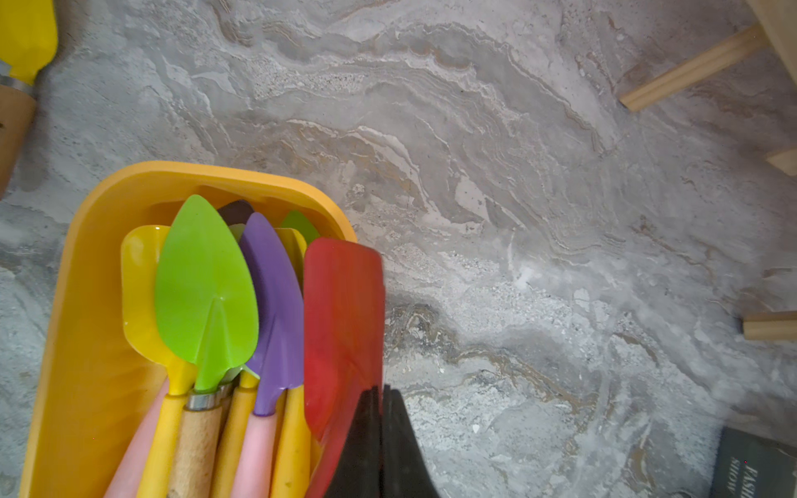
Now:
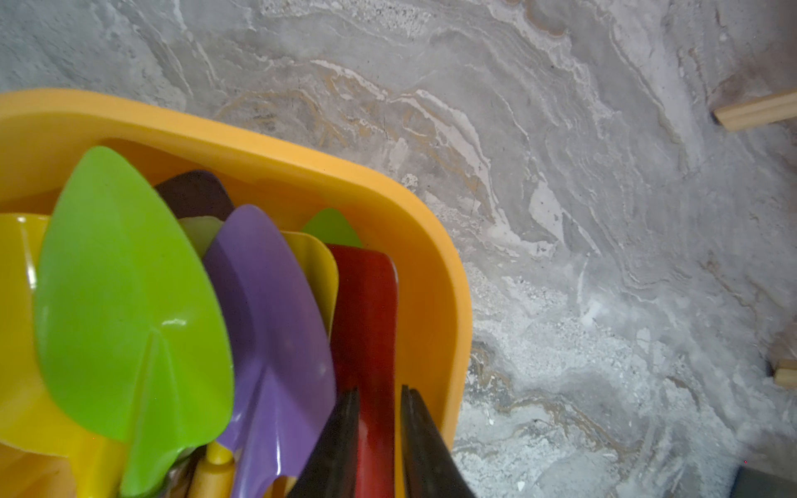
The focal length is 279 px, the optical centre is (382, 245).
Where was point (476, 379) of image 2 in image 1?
[424, 334]
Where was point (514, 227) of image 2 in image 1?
[444, 213]
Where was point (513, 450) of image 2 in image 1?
[465, 396]
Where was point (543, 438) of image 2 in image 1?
[492, 387]
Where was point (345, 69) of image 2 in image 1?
[309, 122]
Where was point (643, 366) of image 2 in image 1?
[586, 323]
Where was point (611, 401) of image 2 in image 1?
[556, 355]
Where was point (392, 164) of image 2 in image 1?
[345, 179]
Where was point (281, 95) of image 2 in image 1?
[269, 145]
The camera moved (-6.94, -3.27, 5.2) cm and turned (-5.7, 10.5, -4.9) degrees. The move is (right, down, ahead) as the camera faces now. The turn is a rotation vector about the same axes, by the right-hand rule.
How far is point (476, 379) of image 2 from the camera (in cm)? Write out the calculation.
In image 1: (424, 334)
Lens distortion: small, but non-square pixels can throw off triangulation
Estimated depth ≈ 17.0 cm
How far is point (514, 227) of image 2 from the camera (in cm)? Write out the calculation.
In image 1: (444, 213)
Lens distortion: small
With the camera's turn undone = (444, 213) rotated by (5.7, -10.5, 4.9) degrees = (396, 189)
Parallax in x = 396 − 514 = -118 px
Pixels from centre = 396 − 382 = 14 px
Depth = (focal length × move right − pixels from centre × move ahead) ÷ parallax = (279 × (-6.94) − 14 × 5.2) ÷ (-118) = (-1936.26 − 72.8) ÷ (-118) = -2009.06 ÷ (-118) = 17.0 cm
